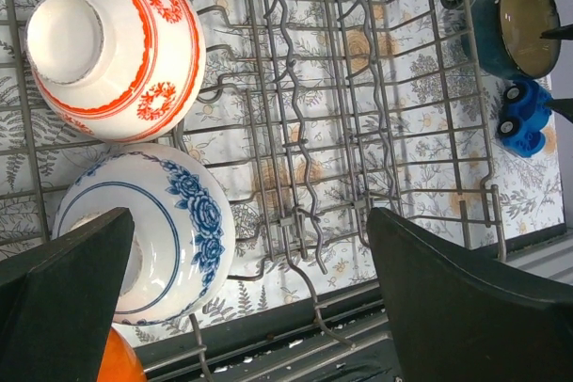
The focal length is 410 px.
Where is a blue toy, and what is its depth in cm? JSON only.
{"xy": [526, 113], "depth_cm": 50.9}
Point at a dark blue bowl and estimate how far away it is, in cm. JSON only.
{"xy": [515, 10], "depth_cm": 44.5}
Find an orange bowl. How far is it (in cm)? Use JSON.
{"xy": [124, 360], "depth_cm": 22.3}
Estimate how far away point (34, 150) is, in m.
0.277
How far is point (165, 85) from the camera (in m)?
0.231
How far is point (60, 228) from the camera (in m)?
0.228
